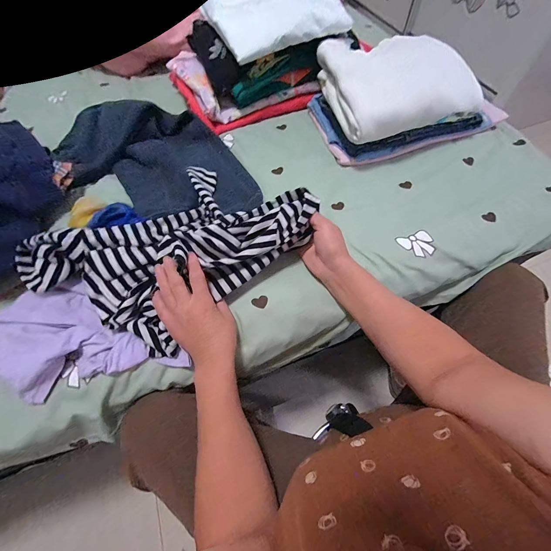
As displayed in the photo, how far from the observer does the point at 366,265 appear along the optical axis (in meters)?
0.468

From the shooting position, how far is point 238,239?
43.1 centimetres

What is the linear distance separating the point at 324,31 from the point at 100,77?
636mm

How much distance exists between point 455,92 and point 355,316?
478mm

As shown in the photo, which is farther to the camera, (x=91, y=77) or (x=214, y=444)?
(x=91, y=77)

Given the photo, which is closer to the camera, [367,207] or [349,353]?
[367,207]

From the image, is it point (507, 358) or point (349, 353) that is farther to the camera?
point (349, 353)

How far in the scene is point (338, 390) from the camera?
85.0 centimetres

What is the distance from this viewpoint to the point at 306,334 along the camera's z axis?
460 mm

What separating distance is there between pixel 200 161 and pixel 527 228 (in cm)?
64.3

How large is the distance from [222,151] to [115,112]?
253 millimetres

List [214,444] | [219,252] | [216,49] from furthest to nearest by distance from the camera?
[216,49] → [219,252] → [214,444]

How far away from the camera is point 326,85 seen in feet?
1.890

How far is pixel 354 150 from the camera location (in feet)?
1.917

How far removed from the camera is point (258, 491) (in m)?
0.333

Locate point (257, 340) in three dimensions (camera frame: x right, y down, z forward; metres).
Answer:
(-0.028, 0.104, 0.439)

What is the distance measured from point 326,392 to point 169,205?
0.695m

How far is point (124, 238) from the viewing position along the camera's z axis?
0.437m

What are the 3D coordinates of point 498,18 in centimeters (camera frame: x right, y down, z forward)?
(94.6, -109.0, 116.0)

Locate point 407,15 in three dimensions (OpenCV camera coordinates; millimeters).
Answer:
(712, -1405, 1472)

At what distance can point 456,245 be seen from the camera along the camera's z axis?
48.0 cm

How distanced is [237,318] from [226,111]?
505mm

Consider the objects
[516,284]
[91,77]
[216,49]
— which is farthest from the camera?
[91,77]
